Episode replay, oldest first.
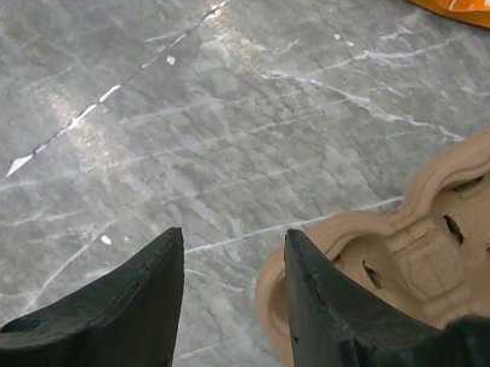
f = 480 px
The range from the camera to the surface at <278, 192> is 35.2 centimeters.
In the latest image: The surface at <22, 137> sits 36.0 centimeters from the camera.
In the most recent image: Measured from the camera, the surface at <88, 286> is 9.8 centimeters away.
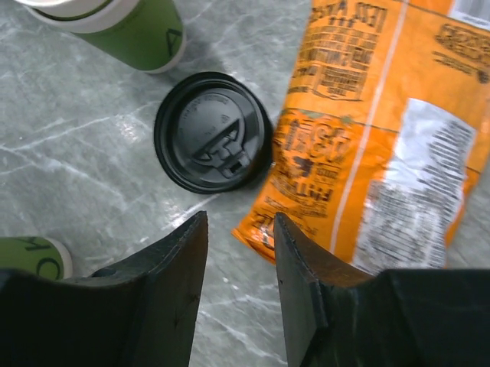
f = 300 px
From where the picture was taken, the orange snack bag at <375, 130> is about 21.1 centimeters away.
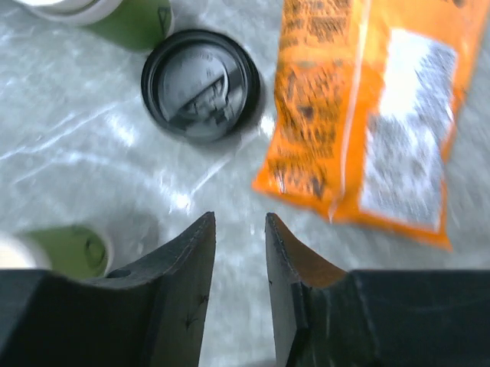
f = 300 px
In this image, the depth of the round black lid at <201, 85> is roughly 26.3 centimeters.
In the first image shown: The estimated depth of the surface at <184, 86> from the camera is 35.0 centimeters.
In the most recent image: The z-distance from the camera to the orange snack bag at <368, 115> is 23.6 centimeters.
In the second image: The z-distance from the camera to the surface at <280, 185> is 24.1 centimeters.
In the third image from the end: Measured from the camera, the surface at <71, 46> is 35.2 centimeters away.
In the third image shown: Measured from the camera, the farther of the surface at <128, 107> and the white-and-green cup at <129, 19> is the surface at <128, 107>.
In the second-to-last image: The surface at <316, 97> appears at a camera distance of 22.1 centimeters.
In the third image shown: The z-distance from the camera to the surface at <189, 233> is 11.2 centimeters.
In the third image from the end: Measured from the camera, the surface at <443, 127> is 34.2 centimeters away.
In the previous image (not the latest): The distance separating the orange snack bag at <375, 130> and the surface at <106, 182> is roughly 24.3 centimeters.
